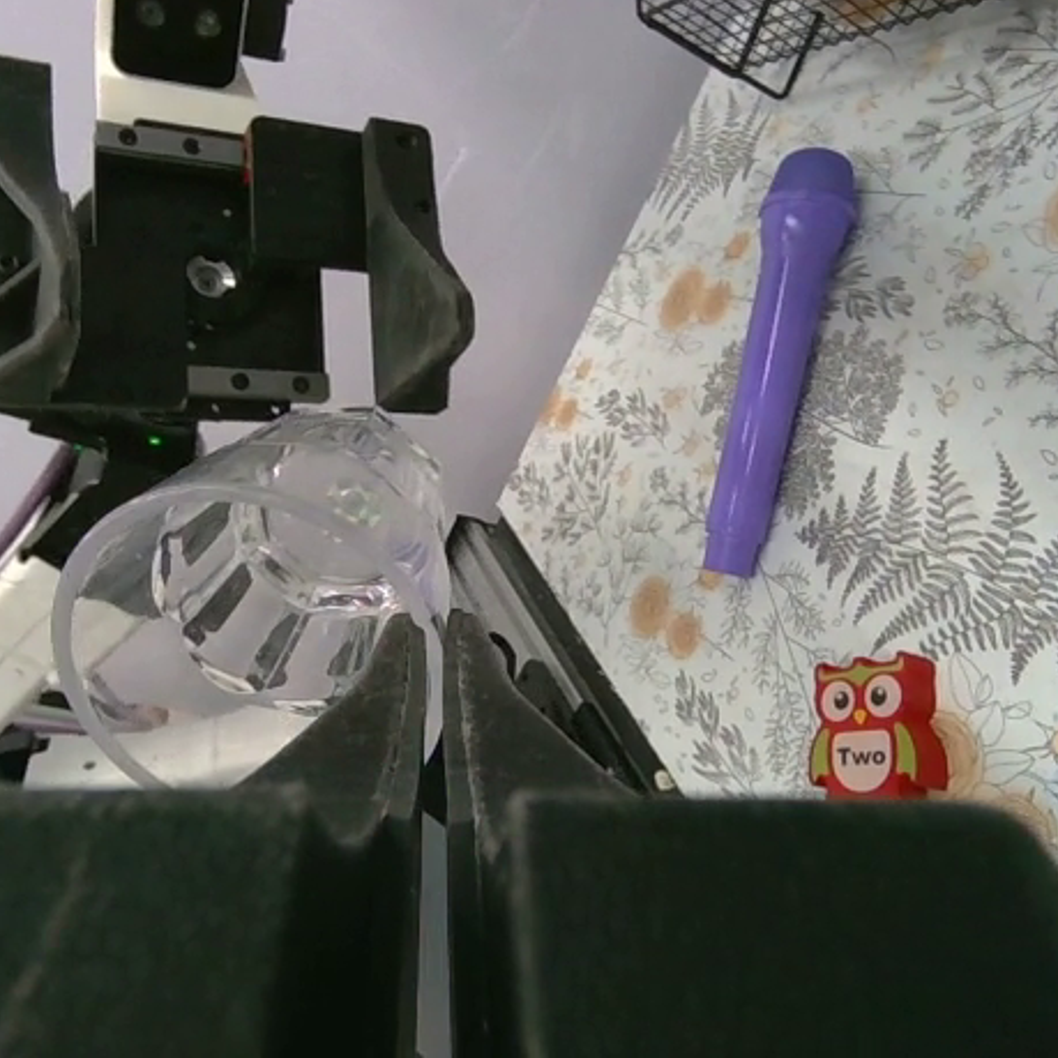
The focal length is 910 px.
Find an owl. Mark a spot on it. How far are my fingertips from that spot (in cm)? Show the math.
Where the fingertips would meet: at (439, 631), depth ≈ 14.9 cm
Owl: at (874, 747), depth ≈ 36.8 cm
Ahead = object depth - fingertip depth = 36.8 - 14.9 = 21.9 cm
Right of the fingertips ≈ 17.6 cm
Down from the fingertips ≈ 7.6 cm
Total distance = √(ahead² + right² + down²) = √(21.9² + 17.6² + 7.6²) = 29.1 cm
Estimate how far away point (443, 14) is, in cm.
65.6
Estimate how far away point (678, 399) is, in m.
0.597
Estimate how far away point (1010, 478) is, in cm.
36.7
